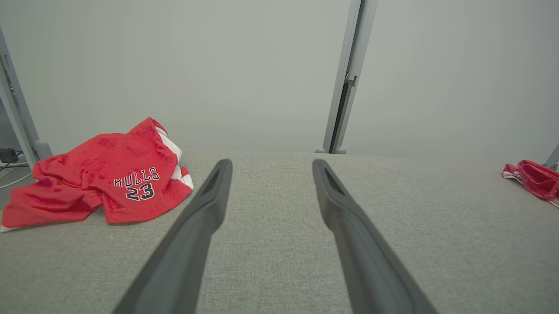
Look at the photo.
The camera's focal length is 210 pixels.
depth reading for the point at [239, 249] = 9 in
the point at [179, 23] range from camera = 23 in
foreground pick, the point at [313, 39] vs the point at [153, 123] = The point at [153, 123]
depth to the point at [157, 43] = 23 in
